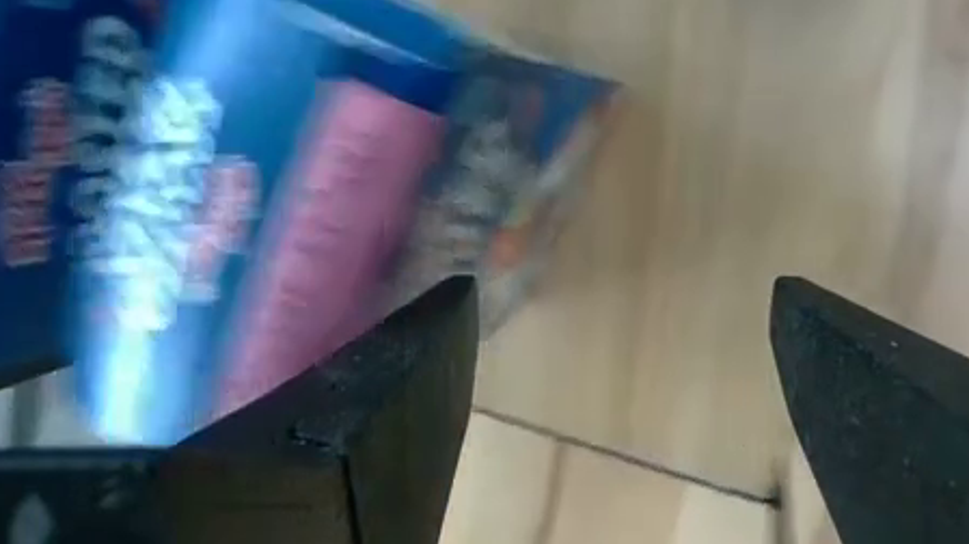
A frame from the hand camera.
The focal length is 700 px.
How far is it from the fingertips to the blue cereal box @ <11, 22>? Report lengths in centimeters.
Answer:
Distance is 10.2 cm.
